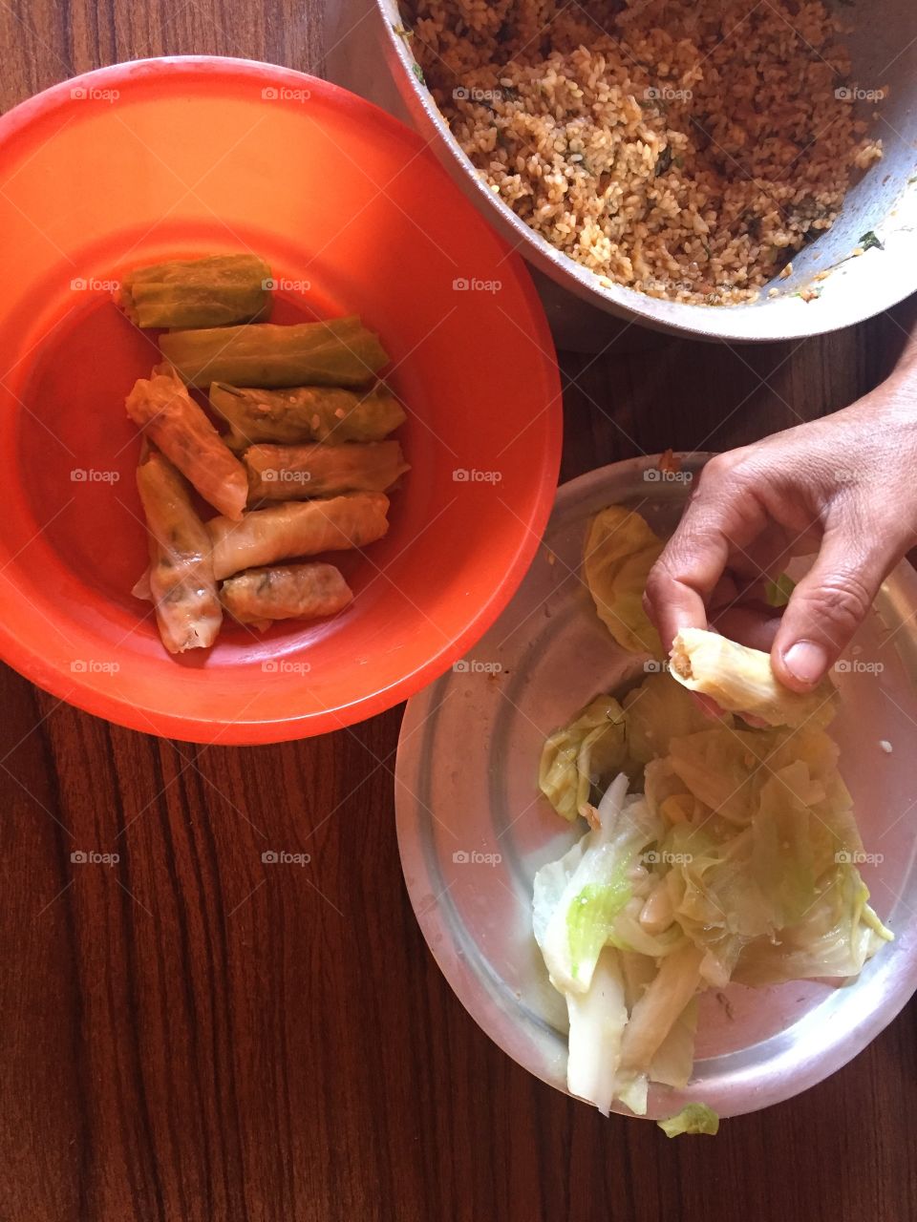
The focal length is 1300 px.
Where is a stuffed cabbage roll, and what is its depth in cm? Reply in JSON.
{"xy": [279, 354], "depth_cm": 58.4}
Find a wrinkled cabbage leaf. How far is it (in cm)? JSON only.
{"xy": [623, 576], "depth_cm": 58.9}
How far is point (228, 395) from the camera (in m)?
0.577
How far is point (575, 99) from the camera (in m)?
0.526
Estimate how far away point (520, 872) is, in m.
0.597
